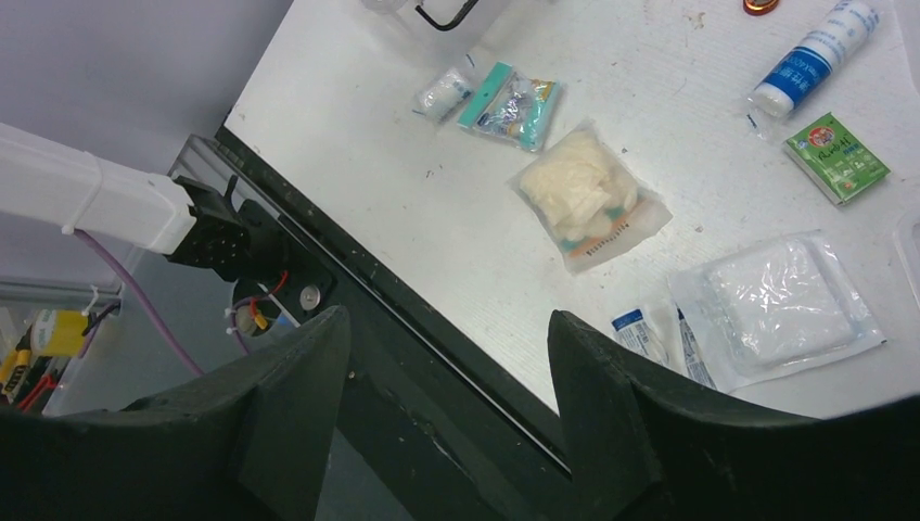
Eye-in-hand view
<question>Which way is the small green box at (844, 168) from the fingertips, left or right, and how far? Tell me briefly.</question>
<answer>Looks like 0.273 m to the right.</answer>
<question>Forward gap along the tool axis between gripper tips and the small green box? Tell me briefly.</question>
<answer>Looks like 0.174 m.</answer>
